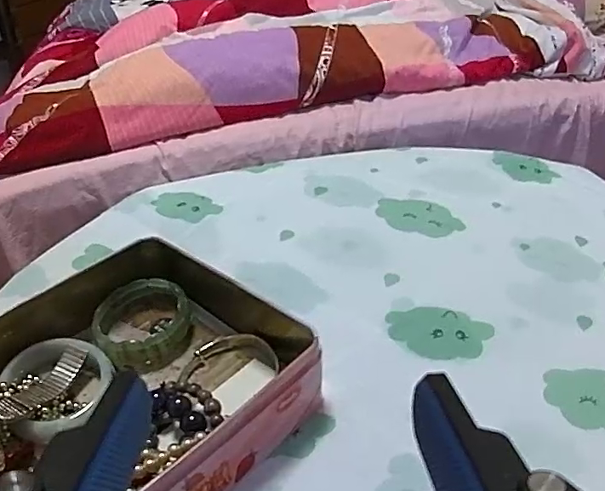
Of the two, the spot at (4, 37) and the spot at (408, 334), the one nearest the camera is the spot at (408, 334).
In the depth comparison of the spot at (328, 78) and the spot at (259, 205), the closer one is the spot at (259, 205).
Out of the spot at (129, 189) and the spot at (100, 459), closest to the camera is the spot at (100, 459).
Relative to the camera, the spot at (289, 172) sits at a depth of 47 cm.
